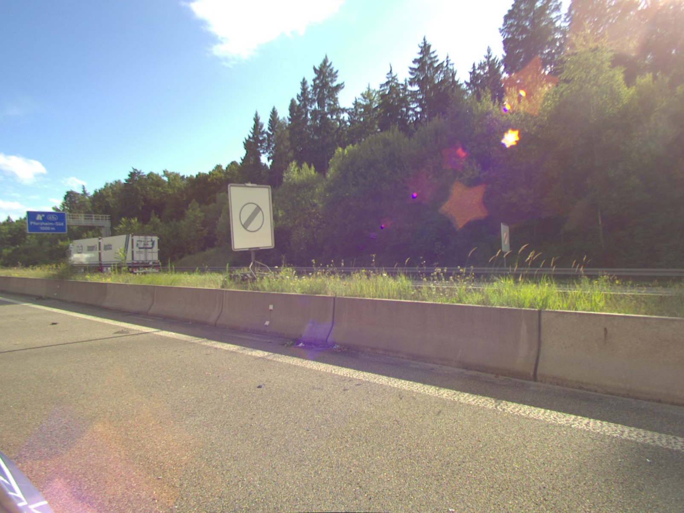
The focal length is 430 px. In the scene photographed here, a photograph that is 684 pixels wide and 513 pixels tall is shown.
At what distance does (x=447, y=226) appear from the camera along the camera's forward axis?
96.8 ft

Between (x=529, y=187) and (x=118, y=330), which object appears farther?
(x=529, y=187)

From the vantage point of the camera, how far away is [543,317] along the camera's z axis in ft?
17.4

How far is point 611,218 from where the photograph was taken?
26.2 metres

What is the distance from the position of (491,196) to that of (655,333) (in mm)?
23231

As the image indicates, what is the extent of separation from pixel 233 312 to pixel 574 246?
2239 centimetres

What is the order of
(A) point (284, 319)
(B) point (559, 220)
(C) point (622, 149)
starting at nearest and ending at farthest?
(A) point (284, 319) → (C) point (622, 149) → (B) point (559, 220)

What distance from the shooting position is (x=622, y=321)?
473 cm

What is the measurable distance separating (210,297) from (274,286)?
1964mm

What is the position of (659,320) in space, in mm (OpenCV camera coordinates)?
(3386, 662, 4546)

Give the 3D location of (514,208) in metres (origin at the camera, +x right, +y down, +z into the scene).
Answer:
(11.22, -3.01, 27.78)

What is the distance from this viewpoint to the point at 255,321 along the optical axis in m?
8.93

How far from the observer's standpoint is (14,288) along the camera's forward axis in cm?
2286

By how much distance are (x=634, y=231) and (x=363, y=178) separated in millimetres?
17890

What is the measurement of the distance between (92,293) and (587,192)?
25.0 metres

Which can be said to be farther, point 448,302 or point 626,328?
point 448,302

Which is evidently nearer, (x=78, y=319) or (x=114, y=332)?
(x=114, y=332)

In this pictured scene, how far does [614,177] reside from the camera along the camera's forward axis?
71.0 ft

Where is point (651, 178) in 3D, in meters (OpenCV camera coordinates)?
(17.44, -4.29, 24.00)

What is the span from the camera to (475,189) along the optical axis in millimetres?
27784

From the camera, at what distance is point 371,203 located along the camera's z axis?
102 ft

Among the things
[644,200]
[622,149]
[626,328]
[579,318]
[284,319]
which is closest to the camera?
[626,328]

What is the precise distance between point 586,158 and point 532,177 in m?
3.97
